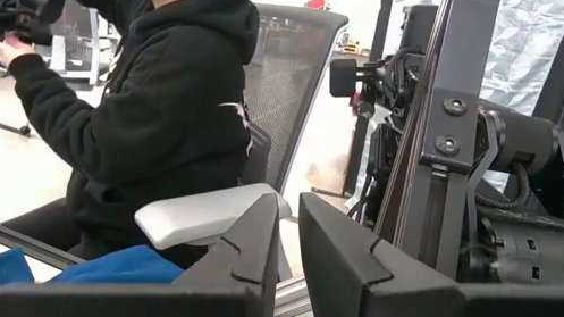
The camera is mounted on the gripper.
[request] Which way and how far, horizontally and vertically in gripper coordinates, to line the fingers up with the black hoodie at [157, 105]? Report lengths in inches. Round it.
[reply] In the gripper frame, pointing the fingers straight at the black hoodie at [157, 105] calls for a shift of 5 inches left and 2 inches down.
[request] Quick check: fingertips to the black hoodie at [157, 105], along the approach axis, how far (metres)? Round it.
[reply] Only counting the approach direction, the black hoodie at [157, 105] is forward of the fingertip plane by 0.32 metres.
